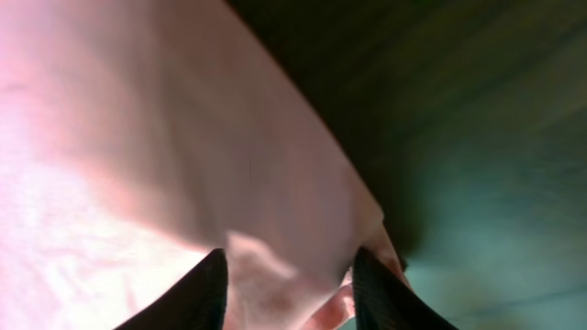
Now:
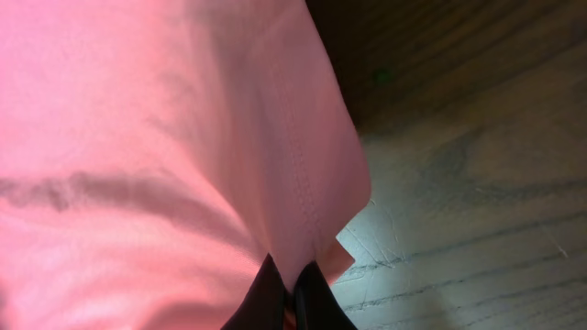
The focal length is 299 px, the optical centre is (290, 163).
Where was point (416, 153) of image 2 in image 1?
[508, 140]
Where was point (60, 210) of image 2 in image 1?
out of view
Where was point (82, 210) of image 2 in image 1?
out of view
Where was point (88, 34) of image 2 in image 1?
out of view
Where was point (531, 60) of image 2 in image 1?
out of view
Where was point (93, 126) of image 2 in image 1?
out of view
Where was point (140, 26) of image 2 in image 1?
out of view
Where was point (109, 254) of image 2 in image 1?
out of view
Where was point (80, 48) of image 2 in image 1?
out of view
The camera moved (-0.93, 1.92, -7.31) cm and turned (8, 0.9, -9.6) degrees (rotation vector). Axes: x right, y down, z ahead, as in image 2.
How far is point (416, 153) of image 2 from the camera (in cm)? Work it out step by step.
In image 1: (508, 140)
Lens distortion: small
With the camera's turn undone = (508, 140) rotated by (-8, -0.9, 9.6) degrees = (500, 218)
Disparity in x = 500 - 416 = 84 px
Pixels from centre = 500 - 290 = 210 px
Depth = (focal length * move right - pixels from centre * move ahead) / disparity = (299 * (-0.93) - 210 * (-7.31)) / 84 = (-278.07 - (-1535.1)) / 84 = 1257.03 / 84 = 15.0 cm
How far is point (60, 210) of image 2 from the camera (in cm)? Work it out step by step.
In image 1: out of view, so can't triangulate
Estimated depth ~ 19.0 cm
